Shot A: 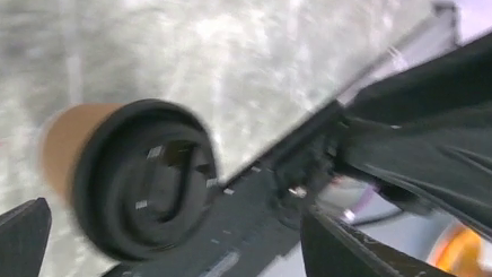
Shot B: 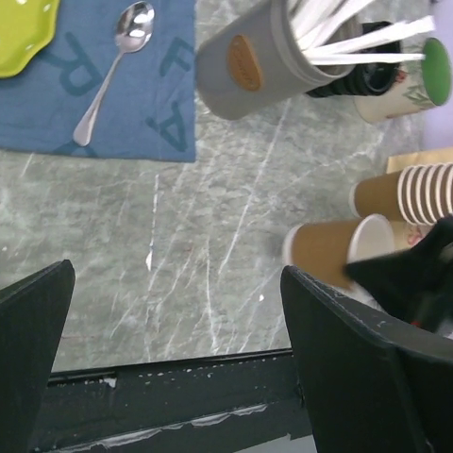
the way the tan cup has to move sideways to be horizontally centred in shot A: right.
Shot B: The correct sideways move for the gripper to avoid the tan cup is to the left.
